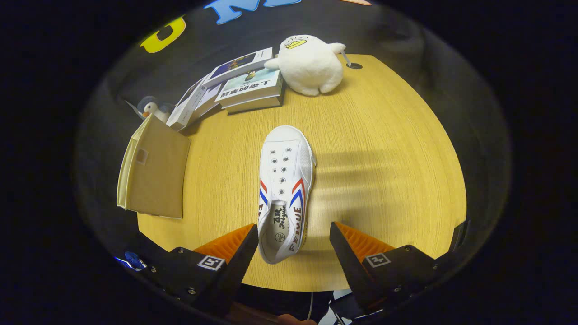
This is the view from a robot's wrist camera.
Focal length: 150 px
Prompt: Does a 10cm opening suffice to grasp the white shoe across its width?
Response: yes

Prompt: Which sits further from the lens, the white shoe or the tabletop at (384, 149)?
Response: the tabletop

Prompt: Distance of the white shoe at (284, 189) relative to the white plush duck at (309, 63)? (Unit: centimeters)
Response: 28.4cm

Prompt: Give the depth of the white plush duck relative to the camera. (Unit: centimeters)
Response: 22.8cm

